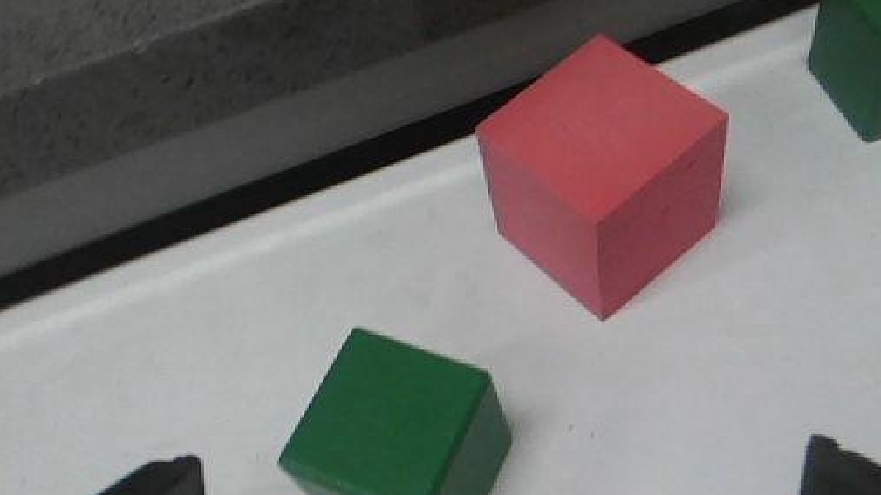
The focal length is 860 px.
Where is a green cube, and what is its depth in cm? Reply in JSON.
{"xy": [398, 443], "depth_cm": 24.6}
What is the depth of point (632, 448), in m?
0.285
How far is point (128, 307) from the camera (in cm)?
34.7
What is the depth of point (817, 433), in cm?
27.9
